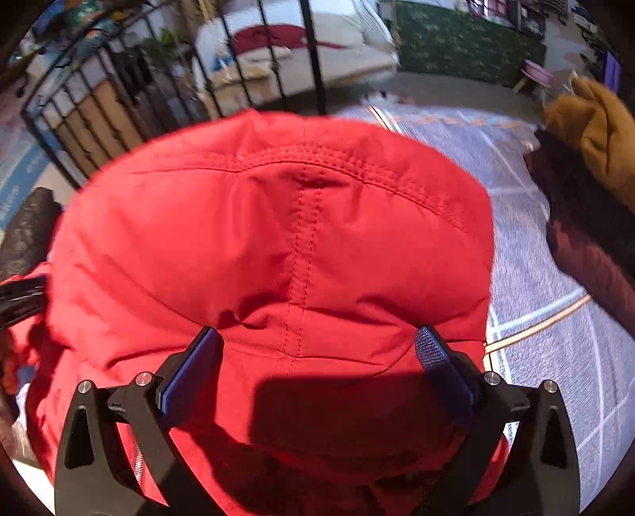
Report the depth value at pixel (x=306, y=455).
A) 6.0 in
B) 3.3 in
B
Need depth of pixel (x=324, y=193) from the camera.
A) 2.1 in
B) 3.5 in
B
Please compute the straight-line distance between pixel (x=324, y=193) and pixel (x=341, y=272).
A) 1.9 in
B) 1.2 in
B
